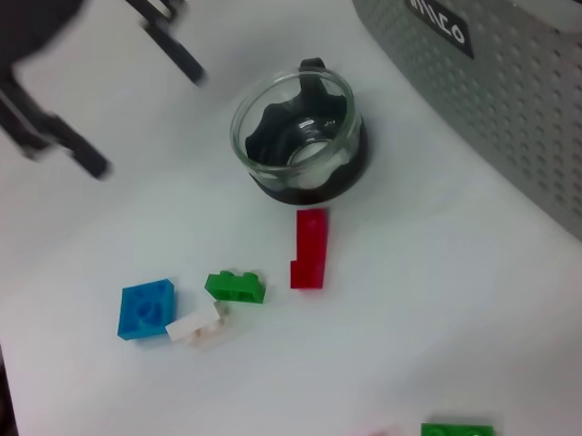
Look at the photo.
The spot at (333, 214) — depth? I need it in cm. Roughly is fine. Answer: around 39 centimetres
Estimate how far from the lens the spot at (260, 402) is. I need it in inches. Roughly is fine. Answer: around 14 inches
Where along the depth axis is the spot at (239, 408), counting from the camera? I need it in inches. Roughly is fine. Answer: around 14 inches
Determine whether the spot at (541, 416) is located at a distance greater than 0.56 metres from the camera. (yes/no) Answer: no
